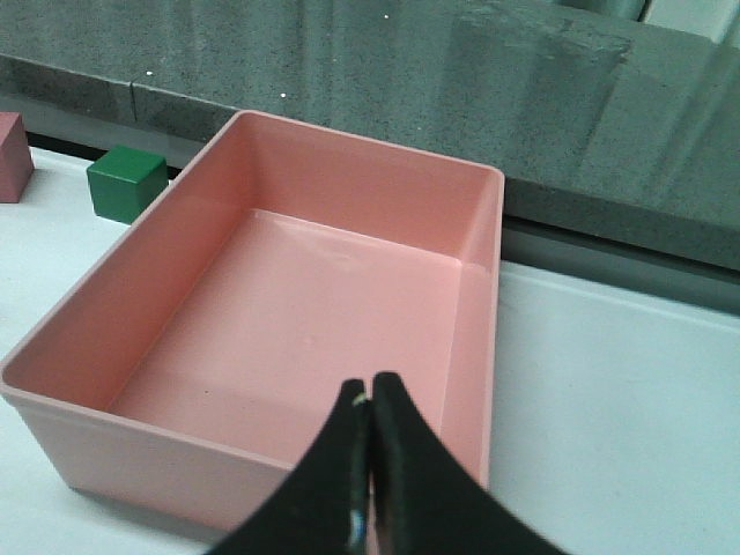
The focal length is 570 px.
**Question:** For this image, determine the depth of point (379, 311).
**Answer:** 48 centimetres

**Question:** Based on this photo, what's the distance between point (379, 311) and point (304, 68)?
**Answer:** 30 centimetres

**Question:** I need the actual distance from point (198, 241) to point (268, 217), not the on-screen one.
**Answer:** 11 centimetres

